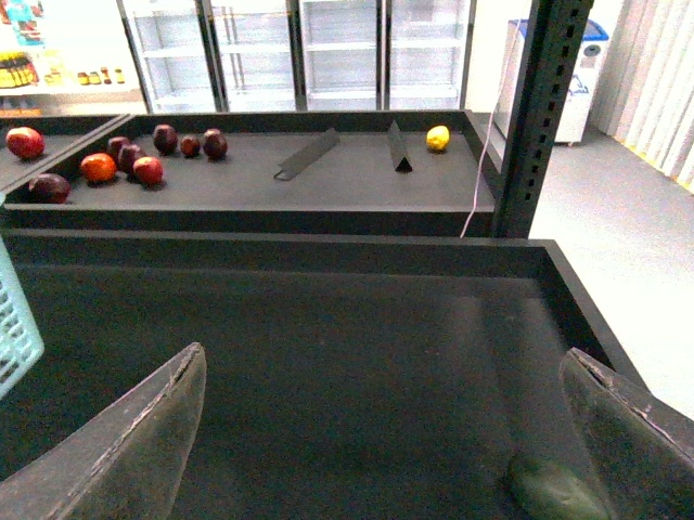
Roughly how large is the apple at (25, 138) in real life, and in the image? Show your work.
Real span ≈ 10.4 cm
Edge pixels: (25, 127), (25, 158)
Apparent span = 158 - 127 = 31 px
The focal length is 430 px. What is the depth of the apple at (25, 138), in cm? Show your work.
Distance from the camera = focal length × real span / apparent span = 430 × 10.4 / 31 = 144.3 cm
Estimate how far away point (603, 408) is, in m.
0.09
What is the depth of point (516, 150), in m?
0.73
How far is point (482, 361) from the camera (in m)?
0.63
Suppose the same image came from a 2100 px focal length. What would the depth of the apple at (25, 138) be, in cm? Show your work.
Distance from the camera = focal length × real span / apparent span = 2100 × 10.4 / 31 = 704.5 cm
